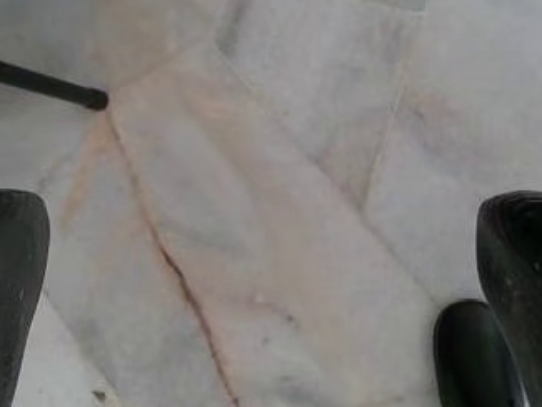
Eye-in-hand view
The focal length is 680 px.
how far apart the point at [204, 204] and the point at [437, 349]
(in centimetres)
approx 27 cm

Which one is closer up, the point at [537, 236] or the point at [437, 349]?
The point at [537, 236], by the look of it.

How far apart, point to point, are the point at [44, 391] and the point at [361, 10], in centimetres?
I'd say 53 cm.

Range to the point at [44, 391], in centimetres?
Roughly 71 cm from the viewpoint.

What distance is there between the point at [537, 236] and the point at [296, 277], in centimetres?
Around 60 cm.

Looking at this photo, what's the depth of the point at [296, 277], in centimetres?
Close to 69 cm.

